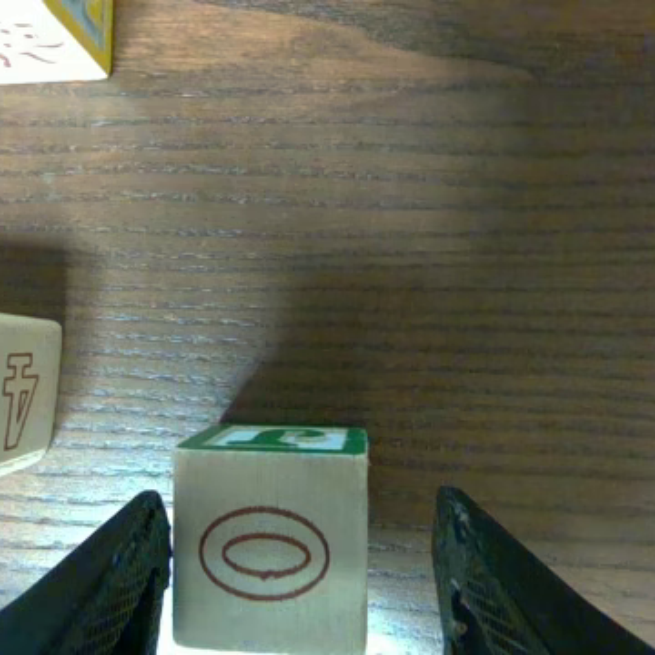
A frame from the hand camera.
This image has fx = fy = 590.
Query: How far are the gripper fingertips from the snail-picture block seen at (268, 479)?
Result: 1.4 cm.
